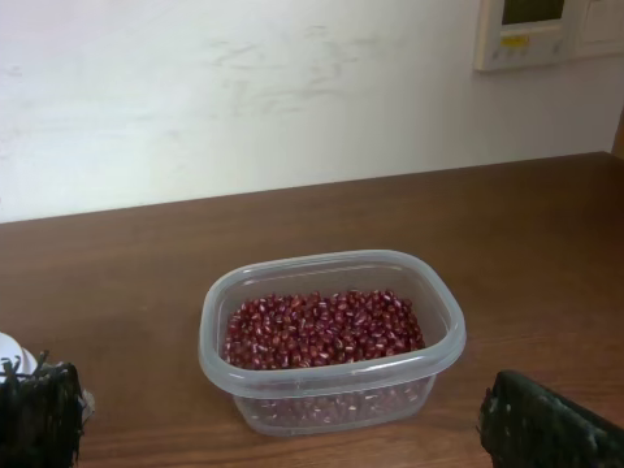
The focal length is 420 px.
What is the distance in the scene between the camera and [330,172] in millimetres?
634

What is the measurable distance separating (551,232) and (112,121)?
55.9 cm

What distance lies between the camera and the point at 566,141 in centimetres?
67.6

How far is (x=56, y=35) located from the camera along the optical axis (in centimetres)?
49.1

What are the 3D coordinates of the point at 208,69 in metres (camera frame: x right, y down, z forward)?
(-0.134, -0.213, 0.538)

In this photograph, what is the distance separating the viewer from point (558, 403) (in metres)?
0.076

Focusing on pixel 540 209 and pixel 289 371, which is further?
pixel 540 209

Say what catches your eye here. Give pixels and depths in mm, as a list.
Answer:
- wall panel (533, 30): 571 mm
- tub (330, 339): 281 mm

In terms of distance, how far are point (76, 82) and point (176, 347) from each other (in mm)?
383

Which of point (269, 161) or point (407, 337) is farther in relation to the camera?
point (269, 161)

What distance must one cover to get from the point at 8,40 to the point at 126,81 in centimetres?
14.0

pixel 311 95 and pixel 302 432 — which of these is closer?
pixel 302 432

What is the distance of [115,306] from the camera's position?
402mm

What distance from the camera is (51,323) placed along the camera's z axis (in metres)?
0.385

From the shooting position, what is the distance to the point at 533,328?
352mm

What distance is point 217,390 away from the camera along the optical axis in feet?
1.013

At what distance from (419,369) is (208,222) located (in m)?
0.384

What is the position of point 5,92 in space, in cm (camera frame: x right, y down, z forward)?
(-38.8, -17.9, 51.0)
